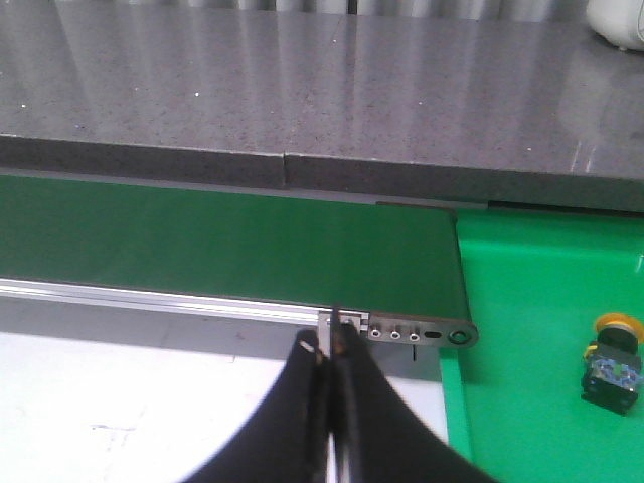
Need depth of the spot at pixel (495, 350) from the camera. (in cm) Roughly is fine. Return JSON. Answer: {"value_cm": 44}
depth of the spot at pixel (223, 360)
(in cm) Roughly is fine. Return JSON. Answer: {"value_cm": 43}
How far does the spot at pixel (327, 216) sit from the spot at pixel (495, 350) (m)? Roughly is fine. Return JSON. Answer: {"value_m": 0.19}
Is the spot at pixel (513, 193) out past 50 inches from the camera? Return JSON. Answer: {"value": false}
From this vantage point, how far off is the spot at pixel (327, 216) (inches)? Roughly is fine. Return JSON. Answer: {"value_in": 19}
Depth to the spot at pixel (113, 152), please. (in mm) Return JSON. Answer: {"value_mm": 550}
